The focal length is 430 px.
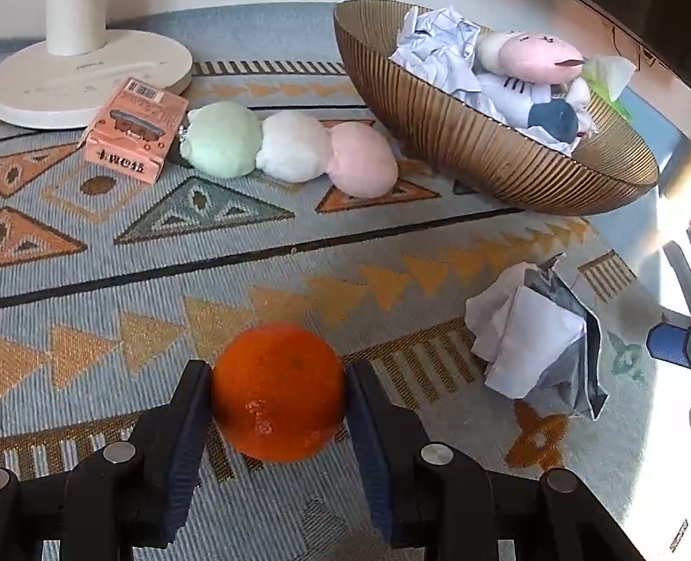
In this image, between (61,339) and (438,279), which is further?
(438,279)

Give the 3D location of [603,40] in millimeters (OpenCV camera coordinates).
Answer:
(525, -446, 626)

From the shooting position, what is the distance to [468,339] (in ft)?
0.61

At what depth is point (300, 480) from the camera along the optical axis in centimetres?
12.6

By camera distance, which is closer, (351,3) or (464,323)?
(464,323)

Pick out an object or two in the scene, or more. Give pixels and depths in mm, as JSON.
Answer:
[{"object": "green-white-pink plush", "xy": [291, 145], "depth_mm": 204}, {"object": "small pink box", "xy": [134, 132], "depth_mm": 178}, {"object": "patterned mat", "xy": [2, 327], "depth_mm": 121}, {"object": "white desk lamp", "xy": [89, 76], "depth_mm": 220}]

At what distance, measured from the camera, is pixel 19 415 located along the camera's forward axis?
10.5 cm

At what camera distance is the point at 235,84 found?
0.934ft

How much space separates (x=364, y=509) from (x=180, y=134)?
18.9cm

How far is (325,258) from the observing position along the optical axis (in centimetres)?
19.3

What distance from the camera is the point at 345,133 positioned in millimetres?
220

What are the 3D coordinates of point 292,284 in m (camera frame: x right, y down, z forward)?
(-0.022, 0.002, 0.177)

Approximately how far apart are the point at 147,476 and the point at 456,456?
61 millimetres

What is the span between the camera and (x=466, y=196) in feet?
0.87

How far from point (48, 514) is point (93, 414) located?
0.07 metres

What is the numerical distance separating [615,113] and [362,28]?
0.24m

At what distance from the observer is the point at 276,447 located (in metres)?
0.10

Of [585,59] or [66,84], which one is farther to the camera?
[585,59]
